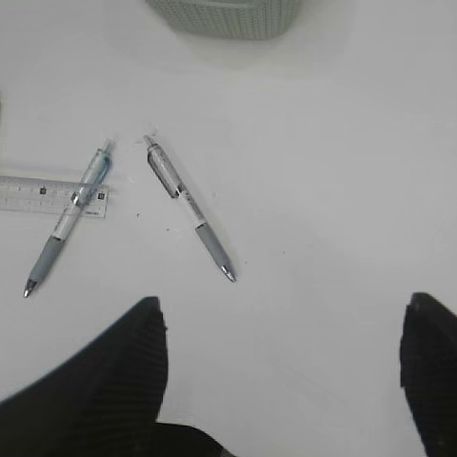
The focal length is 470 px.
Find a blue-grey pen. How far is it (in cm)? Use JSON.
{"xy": [99, 166], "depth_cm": 40.9}
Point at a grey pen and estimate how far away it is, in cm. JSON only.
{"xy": [158, 161], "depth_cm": 40.7}
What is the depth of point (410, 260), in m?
0.40
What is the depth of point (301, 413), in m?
0.39
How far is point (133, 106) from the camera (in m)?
0.42
